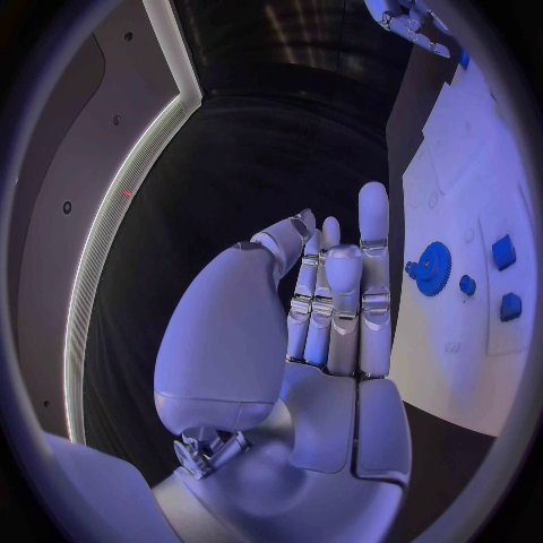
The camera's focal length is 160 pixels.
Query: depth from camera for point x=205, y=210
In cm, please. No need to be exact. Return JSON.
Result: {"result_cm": 71}
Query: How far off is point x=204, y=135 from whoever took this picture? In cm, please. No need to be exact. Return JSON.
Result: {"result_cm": 90}
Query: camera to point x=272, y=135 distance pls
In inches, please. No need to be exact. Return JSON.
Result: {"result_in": 31}
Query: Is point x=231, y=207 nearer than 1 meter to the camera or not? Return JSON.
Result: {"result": true}
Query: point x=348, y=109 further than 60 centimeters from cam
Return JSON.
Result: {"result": true}
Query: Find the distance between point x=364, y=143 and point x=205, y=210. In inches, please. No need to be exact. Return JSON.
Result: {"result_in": 37}
